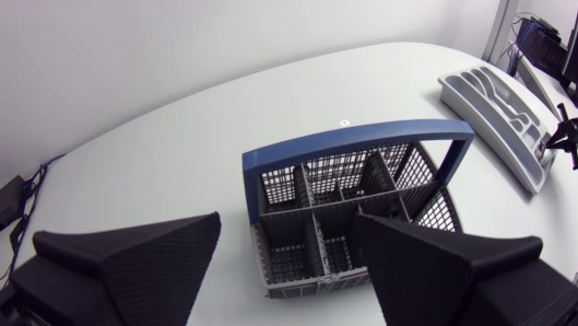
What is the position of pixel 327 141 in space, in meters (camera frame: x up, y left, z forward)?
(0.015, -0.027, 0.170)

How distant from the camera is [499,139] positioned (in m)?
0.378

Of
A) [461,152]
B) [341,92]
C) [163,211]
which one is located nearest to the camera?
[461,152]

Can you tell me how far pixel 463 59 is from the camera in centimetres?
66.4

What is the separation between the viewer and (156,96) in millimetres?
547

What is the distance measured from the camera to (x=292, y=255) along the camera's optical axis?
32.6 centimetres

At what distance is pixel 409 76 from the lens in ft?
1.926

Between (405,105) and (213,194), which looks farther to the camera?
(405,105)

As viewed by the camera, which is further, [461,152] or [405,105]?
[405,105]

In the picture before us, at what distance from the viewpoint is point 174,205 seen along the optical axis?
0.388m

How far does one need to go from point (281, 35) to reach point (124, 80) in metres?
0.410

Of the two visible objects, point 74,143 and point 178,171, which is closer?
point 178,171

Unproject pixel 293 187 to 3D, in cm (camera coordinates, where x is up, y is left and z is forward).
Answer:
(-3.2, -0.6, 32.1)

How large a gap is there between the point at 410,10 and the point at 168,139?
2.754 ft

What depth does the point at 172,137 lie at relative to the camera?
48.7 cm

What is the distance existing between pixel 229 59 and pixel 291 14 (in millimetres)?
192

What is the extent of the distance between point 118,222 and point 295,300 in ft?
1.104

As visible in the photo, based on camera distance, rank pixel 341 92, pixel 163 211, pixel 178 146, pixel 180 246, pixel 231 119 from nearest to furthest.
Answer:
1. pixel 180 246
2. pixel 163 211
3. pixel 178 146
4. pixel 231 119
5. pixel 341 92

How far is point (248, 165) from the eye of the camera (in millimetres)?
172

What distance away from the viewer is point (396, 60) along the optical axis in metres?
0.636

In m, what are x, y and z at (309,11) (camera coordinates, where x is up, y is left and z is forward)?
(0.390, -0.054, 0.553)

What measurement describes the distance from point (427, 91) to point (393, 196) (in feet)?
1.414

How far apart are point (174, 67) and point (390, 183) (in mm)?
525
